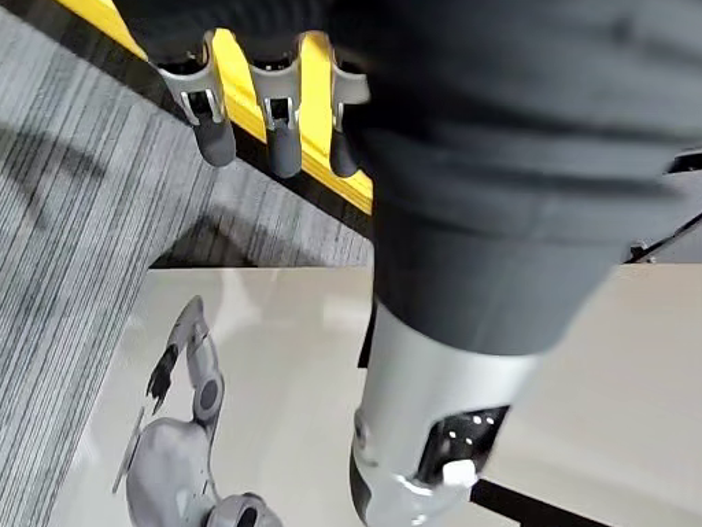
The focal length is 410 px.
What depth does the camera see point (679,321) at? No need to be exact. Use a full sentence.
From the viewpoint of this photo, point (679,321) is 18 centimetres away.
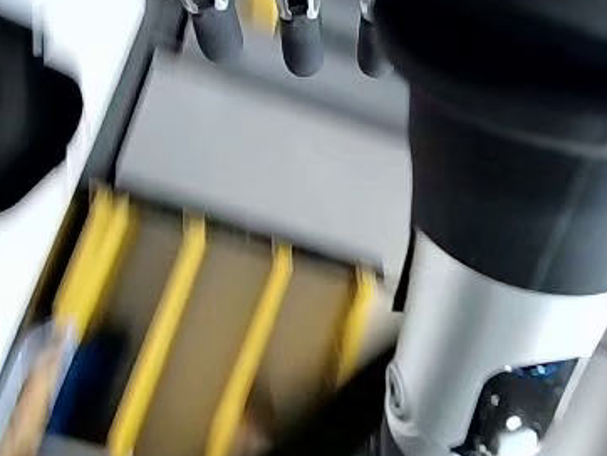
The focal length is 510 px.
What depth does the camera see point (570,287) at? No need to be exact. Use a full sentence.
From the viewpoint of this photo, point (570,287) is 8 centimetres away.
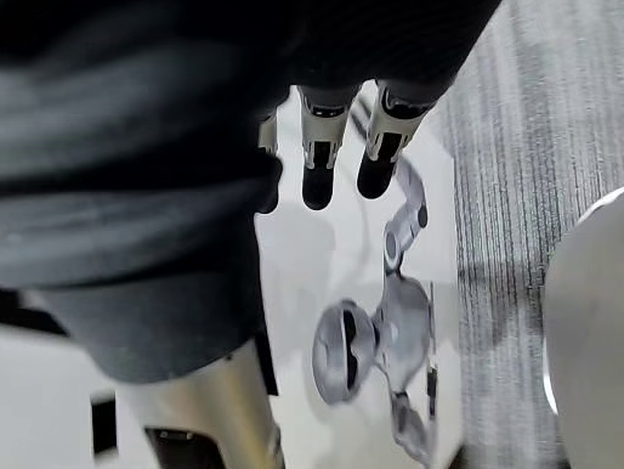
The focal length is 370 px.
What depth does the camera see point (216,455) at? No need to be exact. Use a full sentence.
From the viewpoint of this photo, point (216,455) is 7 centimetres away.
